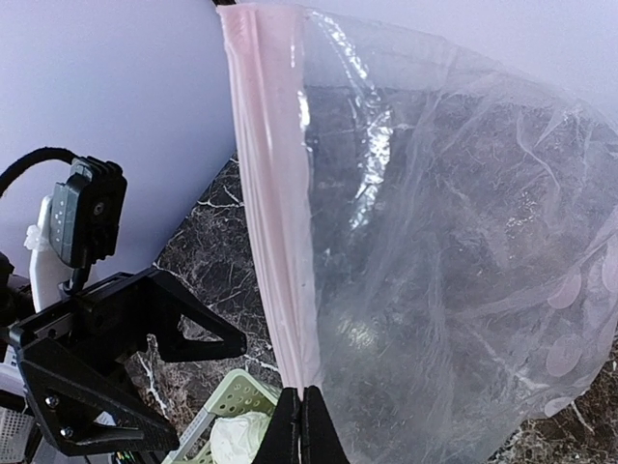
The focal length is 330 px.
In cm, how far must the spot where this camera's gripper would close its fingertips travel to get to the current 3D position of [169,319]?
14.2

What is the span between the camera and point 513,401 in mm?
248

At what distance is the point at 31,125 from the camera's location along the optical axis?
1.444 ft

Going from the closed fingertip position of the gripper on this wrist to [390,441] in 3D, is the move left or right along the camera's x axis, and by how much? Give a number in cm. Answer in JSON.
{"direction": "right", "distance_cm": 9.1}

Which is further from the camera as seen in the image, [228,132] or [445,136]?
[228,132]

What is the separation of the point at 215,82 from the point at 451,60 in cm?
49.8

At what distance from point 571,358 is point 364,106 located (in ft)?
1.347

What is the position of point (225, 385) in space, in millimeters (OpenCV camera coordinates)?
(-78, 159, 316)

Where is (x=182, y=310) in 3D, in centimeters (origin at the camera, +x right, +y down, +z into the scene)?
(-7.5, 4.9, 19.7)

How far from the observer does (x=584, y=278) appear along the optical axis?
0.875 feet

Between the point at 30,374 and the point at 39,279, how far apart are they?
5.9 cm

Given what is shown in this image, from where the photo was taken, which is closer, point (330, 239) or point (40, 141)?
point (330, 239)

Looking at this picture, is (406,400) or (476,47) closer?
(406,400)

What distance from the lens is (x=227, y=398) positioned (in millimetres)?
316

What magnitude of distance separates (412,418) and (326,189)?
28.5 cm

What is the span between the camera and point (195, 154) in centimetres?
70.0

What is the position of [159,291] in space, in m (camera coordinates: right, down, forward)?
(-0.092, 0.038, 0.202)

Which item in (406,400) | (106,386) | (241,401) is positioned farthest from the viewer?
(241,401)

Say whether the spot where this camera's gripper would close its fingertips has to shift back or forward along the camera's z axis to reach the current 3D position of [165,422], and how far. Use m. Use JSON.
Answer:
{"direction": "forward", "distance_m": 0.019}

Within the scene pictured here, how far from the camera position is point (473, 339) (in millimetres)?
302

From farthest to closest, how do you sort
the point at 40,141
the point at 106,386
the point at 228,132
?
the point at 228,132 > the point at 40,141 > the point at 106,386

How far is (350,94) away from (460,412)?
1.407ft

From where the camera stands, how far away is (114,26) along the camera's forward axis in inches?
19.16

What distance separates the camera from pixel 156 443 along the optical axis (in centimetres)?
11.3

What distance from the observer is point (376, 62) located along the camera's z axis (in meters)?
0.462

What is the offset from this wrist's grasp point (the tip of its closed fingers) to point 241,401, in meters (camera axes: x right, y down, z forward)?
(-0.064, 0.132, 0.232)

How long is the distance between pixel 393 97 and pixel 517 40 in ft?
0.703
